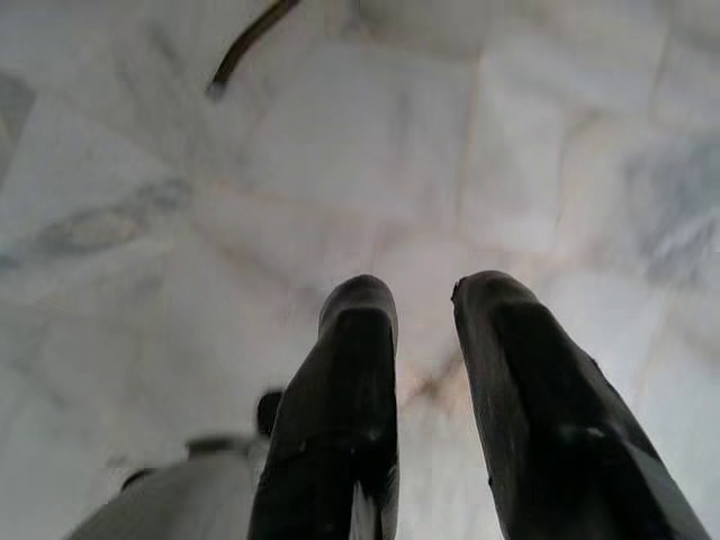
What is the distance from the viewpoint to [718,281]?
2.143 ft

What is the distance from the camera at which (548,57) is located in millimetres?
772

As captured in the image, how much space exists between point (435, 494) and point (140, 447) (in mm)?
424

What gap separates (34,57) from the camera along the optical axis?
0.860 meters

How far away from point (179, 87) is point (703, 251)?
0.872 meters

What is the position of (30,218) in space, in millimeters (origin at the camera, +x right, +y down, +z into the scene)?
(-555, -78, 761)

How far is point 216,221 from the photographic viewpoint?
2.309ft

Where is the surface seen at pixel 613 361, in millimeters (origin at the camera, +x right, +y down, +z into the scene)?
(359, 137, 643)

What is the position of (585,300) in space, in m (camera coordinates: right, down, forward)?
(0.326, 0.052, 0.658)

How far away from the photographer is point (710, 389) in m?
0.629

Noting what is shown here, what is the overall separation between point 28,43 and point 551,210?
0.999 meters

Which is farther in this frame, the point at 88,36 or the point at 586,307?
the point at 88,36

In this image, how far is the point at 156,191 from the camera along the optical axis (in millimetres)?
727

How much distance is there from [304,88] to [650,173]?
0.569 metres

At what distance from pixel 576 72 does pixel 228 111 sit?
1.929 ft

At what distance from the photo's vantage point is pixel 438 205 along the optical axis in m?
0.691

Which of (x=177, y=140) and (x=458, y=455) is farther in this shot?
(x=177, y=140)

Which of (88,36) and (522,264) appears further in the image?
(88,36)

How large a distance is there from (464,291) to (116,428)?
2.326 ft

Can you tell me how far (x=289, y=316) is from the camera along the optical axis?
670 mm

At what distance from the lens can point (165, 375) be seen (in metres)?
0.665
